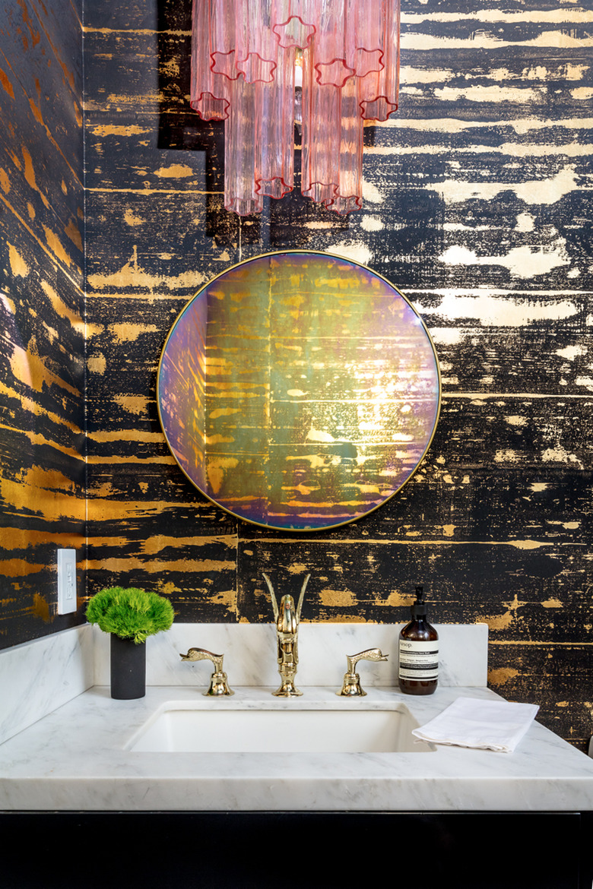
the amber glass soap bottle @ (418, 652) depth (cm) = 177
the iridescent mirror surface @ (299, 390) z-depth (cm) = 190
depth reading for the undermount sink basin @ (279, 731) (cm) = 173
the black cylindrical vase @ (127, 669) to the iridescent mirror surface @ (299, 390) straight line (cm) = 63
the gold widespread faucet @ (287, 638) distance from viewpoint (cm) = 177
